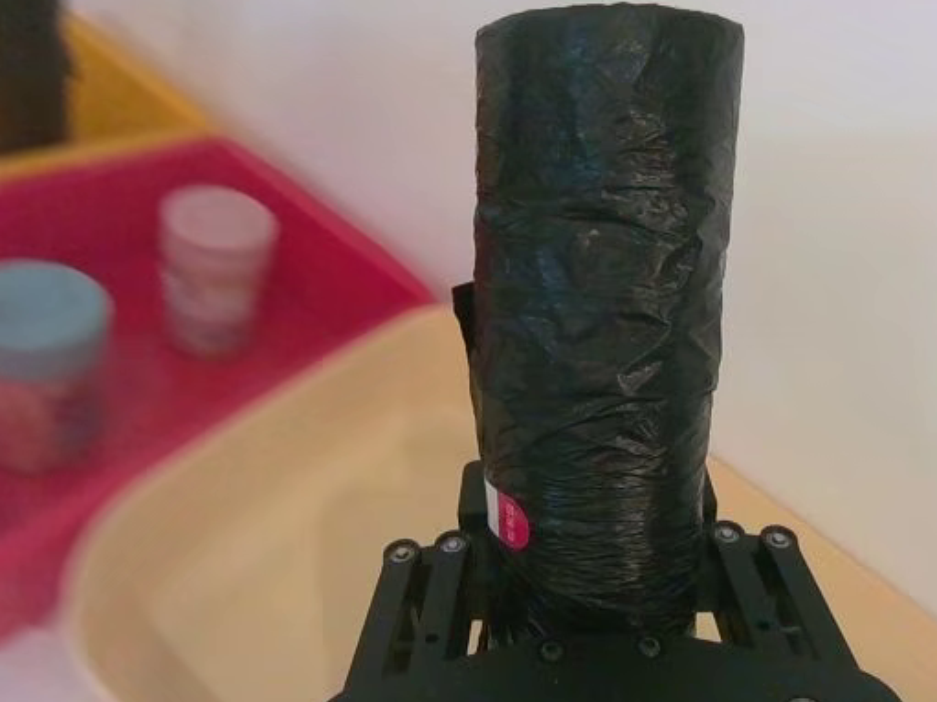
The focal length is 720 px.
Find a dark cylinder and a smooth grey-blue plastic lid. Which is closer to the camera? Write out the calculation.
Dark cylinder: pixel (607, 101), depth ≈ 10.4 cm
Smooth grey-blue plastic lid: pixel (41, 314), depth ≈ 27.2 cm
Comparison: 10.4 < 27.2
Closer: dark cylinder
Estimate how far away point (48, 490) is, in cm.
30.2
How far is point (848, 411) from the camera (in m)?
0.33
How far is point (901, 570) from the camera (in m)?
0.35
